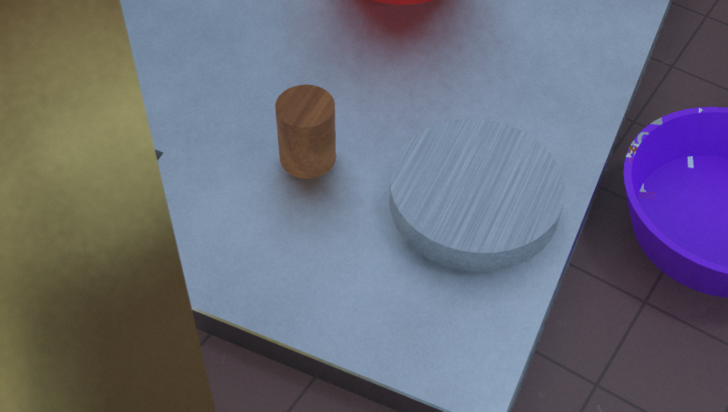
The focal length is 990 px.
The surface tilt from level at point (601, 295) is 0°.
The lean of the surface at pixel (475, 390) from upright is 90°.
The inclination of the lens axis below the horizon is 51°.
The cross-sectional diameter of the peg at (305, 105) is 1.6 cm.
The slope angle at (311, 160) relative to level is 90°.
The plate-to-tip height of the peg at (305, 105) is 2.1 cm.
